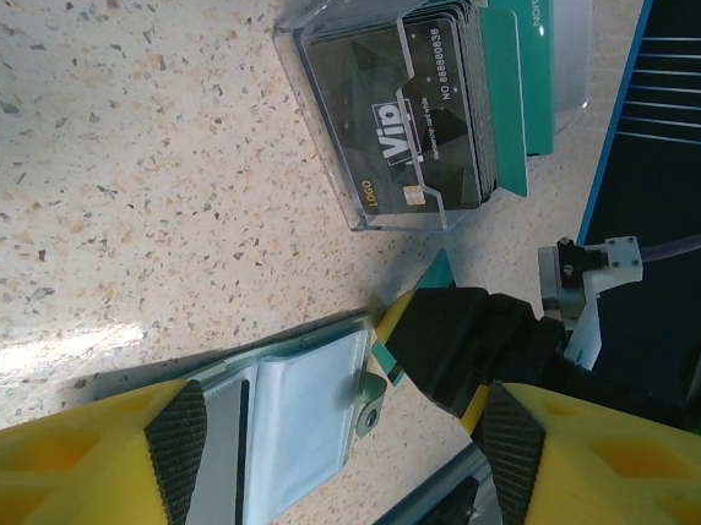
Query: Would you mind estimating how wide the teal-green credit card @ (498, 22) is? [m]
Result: 0.012 m.
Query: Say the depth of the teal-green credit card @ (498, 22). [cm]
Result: 17.1 cm.
